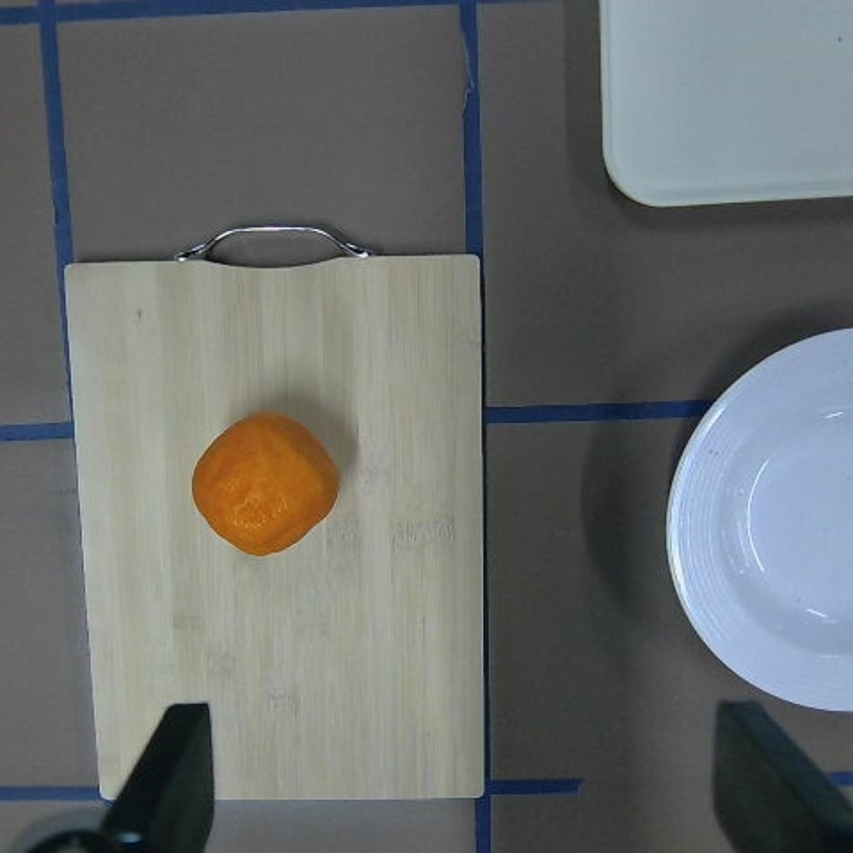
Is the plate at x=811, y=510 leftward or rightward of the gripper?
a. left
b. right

b.

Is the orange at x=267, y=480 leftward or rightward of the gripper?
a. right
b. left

b.

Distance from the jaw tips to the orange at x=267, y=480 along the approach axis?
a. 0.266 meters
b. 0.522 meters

a.

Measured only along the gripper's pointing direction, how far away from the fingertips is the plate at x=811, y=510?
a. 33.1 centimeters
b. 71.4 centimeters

a.

